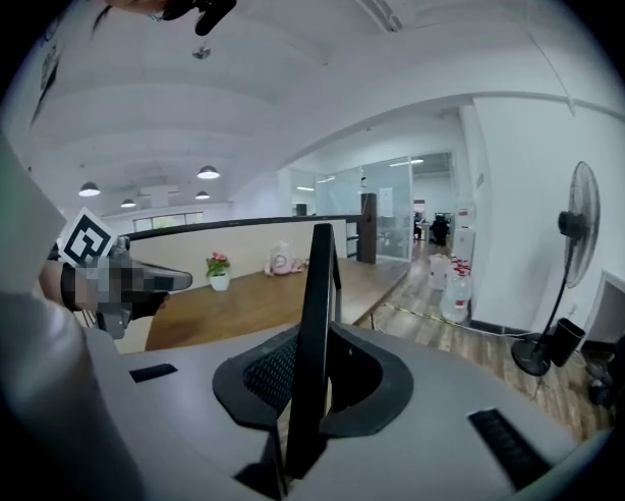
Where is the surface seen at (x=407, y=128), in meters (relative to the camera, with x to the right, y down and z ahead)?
(1.955, -2.523, 2.333)

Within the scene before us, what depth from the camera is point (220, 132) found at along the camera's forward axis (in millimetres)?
2973

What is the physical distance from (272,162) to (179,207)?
12.921ft

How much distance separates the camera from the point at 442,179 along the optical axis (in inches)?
114.45

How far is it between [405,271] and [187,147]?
5.334 m

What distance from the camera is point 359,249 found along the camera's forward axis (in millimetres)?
1652

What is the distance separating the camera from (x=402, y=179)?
293.0 cm

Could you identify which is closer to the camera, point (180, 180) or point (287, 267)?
point (287, 267)

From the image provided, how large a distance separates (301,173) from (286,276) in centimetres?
420.8

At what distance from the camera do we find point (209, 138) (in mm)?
3029

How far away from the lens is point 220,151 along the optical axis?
3675 millimetres

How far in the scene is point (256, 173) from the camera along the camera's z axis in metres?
3.755

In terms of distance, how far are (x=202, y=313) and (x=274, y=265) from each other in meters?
0.385

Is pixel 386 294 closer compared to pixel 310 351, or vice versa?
pixel 310 351

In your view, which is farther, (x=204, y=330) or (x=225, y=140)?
(x=225, y=140)

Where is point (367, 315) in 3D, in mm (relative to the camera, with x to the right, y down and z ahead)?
(167, 197, 429)

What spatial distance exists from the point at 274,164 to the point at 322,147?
1.358 meters

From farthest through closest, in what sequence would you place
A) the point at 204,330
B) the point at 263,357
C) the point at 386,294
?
the point at 386,294 → the point at 204,330 → the point at 263,357

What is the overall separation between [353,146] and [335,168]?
84.9 centimetres

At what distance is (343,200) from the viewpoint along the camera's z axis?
4250mm

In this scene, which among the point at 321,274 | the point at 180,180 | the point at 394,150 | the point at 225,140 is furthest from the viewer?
the point at 180,180

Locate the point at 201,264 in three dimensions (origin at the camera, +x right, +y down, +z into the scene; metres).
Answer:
(-0.513, 0.065, 0.619)

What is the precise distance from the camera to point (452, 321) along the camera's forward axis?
1.111 meters
